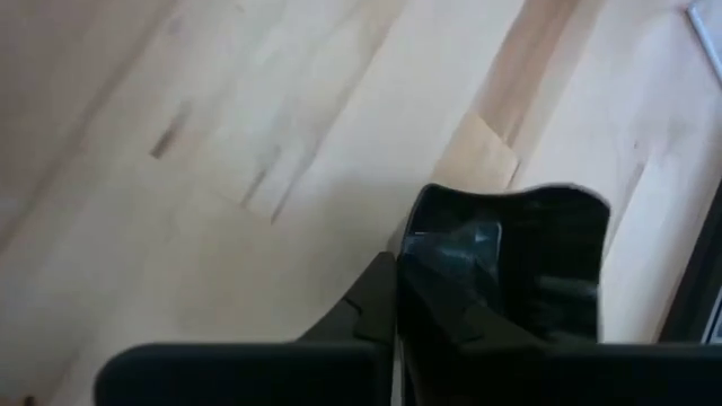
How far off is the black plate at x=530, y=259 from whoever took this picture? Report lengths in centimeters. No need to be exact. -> 12
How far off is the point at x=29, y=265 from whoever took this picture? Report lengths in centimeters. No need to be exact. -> 9
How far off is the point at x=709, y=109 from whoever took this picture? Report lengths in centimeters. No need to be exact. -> 24
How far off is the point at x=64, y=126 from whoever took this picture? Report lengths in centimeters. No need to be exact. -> 9
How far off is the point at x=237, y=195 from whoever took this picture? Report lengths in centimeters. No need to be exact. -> 11
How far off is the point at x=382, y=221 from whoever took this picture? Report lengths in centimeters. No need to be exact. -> 13
